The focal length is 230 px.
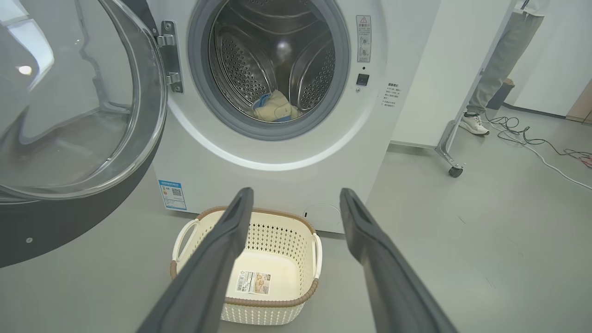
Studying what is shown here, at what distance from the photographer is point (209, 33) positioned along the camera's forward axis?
449 millimetres

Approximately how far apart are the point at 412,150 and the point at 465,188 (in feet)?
1.198

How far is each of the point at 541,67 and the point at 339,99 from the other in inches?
152.05

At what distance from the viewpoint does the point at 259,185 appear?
605mm

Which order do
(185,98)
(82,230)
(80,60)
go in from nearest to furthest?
(80,60)
(82,230)
(185,98)

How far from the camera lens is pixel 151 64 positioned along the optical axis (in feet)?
1.180

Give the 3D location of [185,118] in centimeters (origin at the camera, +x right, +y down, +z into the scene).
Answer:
(-25.8, -10.1, 52.8)

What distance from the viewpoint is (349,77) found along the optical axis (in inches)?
18.15

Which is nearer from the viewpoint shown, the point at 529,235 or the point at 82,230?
the point at 82,230

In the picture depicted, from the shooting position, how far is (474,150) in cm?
149.2

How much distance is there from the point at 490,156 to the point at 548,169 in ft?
1.272

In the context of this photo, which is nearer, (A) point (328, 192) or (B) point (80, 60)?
(B) point (80, 60)

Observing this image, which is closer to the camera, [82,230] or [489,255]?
[82,230]

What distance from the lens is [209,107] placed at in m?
0.510

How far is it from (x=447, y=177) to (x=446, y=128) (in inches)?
10.67

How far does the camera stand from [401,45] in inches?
16.01

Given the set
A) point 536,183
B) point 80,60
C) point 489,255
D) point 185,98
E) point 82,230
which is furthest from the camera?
point 536,183

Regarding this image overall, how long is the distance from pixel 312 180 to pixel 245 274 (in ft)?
0.941

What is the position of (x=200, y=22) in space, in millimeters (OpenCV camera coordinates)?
(-181, -263, 420)

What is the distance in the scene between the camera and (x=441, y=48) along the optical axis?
995 millimetres

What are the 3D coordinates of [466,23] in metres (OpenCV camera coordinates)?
(0.733, -0.596, 0.942)

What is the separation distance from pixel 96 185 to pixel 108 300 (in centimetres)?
37.7

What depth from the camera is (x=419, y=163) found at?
120.7cm
